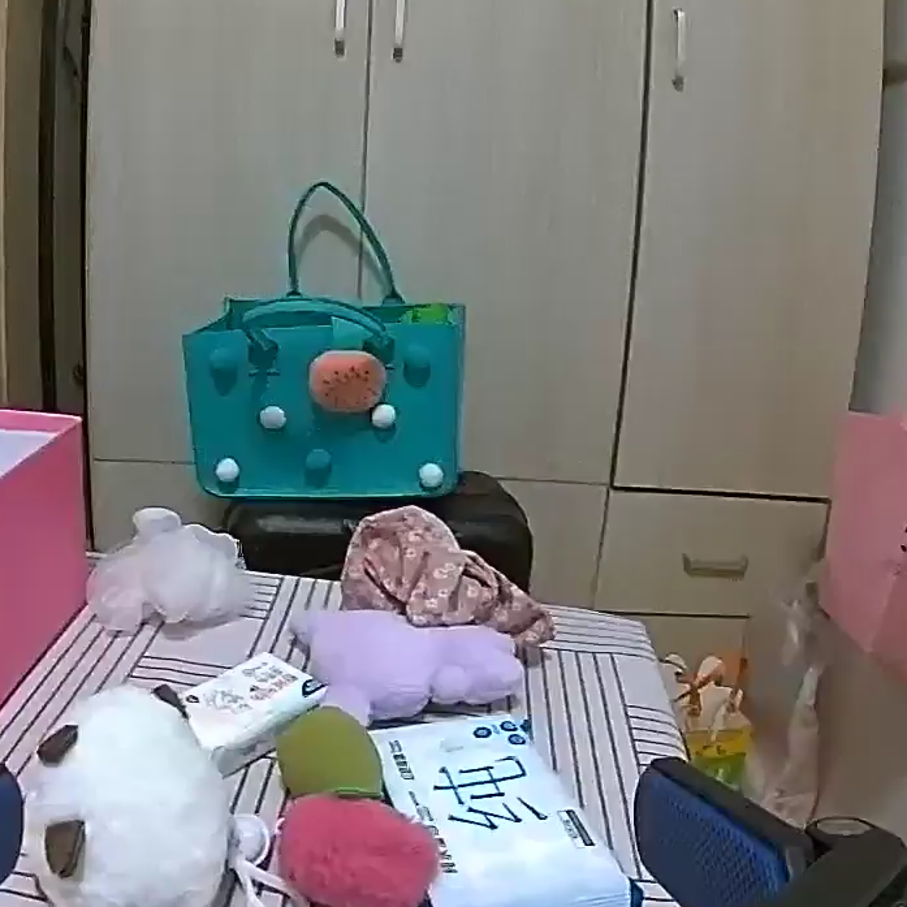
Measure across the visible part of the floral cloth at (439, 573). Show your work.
Actual size ≈ 9.8 cm
Opposite edges: (348, 549), (534, 599)
Size in the image = √((534 - 348)² + (599 - 549)²) = 193 px
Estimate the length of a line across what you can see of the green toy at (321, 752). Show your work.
Actual size ≈ 4.1 cm
Opposite edges: (275, 752), (378, 752)
Size in the image = 378 - 275 = 103 px
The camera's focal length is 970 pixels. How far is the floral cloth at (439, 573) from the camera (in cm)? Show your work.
Distance from the camera = focal length · actual size / size in the image = 970 · 9.8 / 193 = 49.3 cm
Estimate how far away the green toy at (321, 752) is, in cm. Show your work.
Distance from the camera = focal length · actual size / size in the image = 970 · 4.1 / 103 = 38.6 cm
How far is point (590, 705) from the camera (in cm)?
47.0
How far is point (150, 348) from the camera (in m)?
1.193
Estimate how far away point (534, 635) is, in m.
0.485
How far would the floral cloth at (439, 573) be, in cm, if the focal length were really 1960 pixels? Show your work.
Distance from the camera = focal length · actual size / size in the image = 1960 · 9.8 / 193 = 99.5 cm
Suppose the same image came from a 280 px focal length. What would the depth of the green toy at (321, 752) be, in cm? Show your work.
Distance from the camera = focal length · actual size / size in the image = 280 · 4.1 / 103 = 11.1 cm
